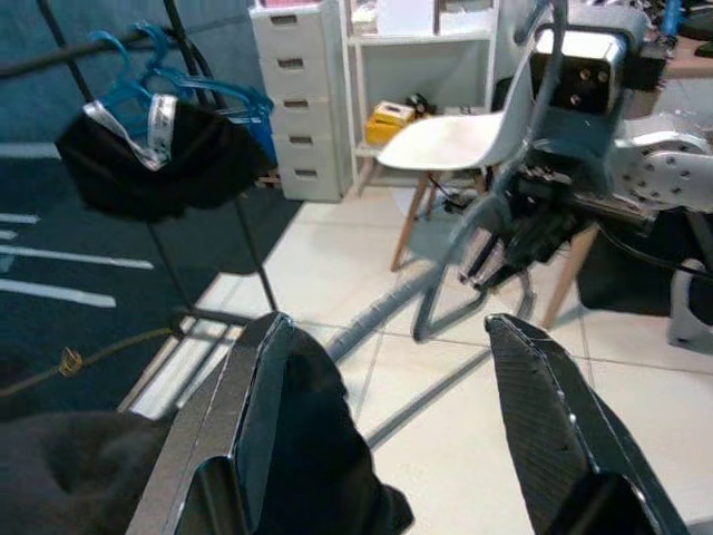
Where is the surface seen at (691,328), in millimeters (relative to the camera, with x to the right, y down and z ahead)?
(830, 156, 1129)

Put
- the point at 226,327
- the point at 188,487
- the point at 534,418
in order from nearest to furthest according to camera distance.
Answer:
the point at 188,487
the point at 534,418
the point at 226,327

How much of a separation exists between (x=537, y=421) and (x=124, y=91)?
883 mm

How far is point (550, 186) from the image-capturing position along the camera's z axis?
271mm

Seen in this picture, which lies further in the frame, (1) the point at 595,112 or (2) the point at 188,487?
(1) the point at 595,112

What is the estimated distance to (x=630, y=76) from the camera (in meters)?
0.249

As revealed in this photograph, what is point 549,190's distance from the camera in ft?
0.892

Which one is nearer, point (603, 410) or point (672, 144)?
point (603, 410)

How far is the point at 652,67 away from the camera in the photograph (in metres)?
0.243

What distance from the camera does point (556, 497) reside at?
2.87 inches

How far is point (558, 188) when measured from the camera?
0.270 meters

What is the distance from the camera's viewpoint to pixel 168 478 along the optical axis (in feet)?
0.210

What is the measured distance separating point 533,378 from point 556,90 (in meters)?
0.217

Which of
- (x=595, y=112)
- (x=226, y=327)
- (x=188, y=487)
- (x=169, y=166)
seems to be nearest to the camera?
(x=188, y=487)

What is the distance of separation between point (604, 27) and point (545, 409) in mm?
240

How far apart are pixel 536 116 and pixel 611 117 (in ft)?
0.131

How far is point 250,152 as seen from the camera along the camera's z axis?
832 mm

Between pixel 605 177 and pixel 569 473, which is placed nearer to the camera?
pixel 569 473

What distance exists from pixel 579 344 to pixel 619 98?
3.576 ft

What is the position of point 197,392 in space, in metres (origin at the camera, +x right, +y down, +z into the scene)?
(-0.029, 0.023, 0.080)

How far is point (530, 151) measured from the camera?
269 mm

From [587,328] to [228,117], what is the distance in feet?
3.479

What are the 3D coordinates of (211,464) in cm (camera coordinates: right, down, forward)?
(-2.2, 2.9, 6.7)
